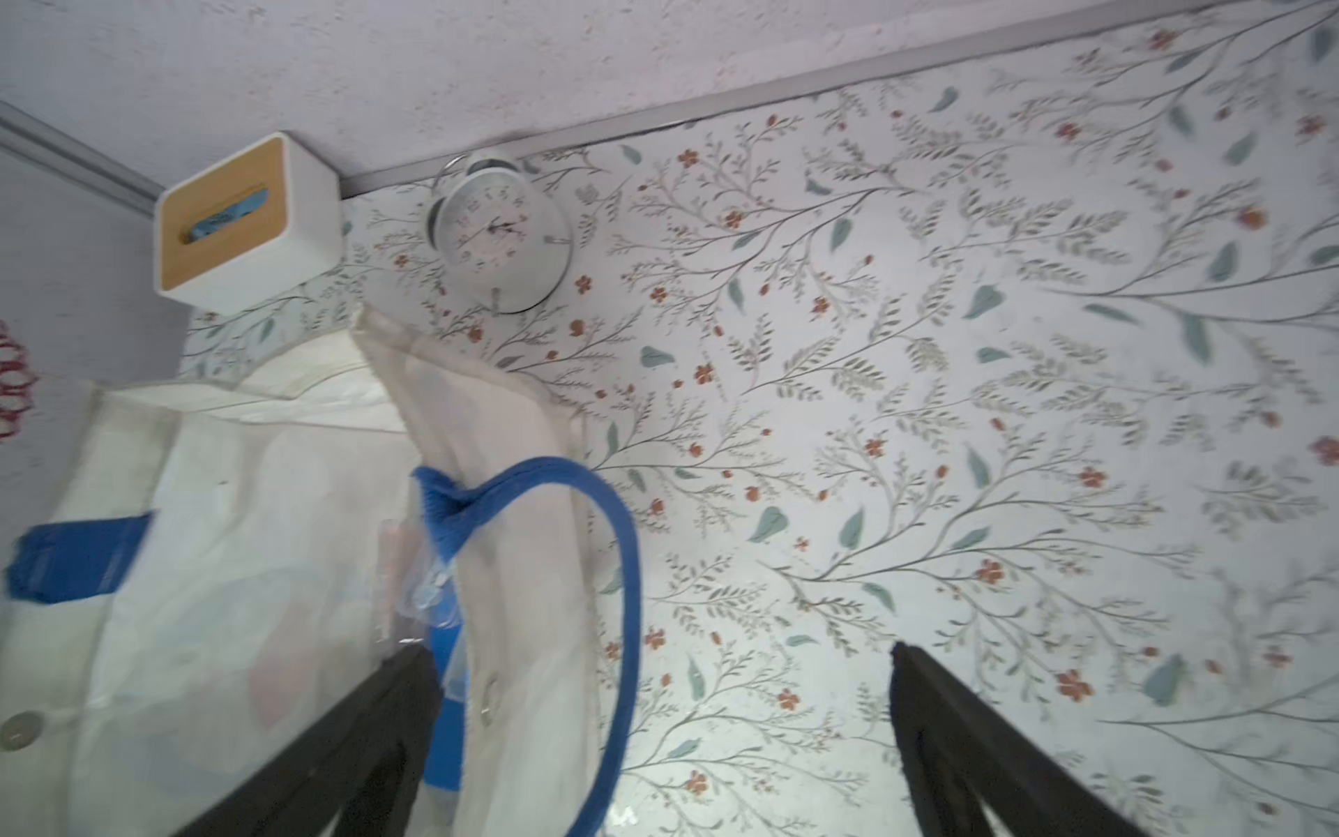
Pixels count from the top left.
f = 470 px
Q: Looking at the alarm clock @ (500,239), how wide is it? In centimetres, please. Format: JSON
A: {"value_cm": 13.1}
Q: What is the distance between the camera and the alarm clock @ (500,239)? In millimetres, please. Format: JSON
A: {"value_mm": 419}
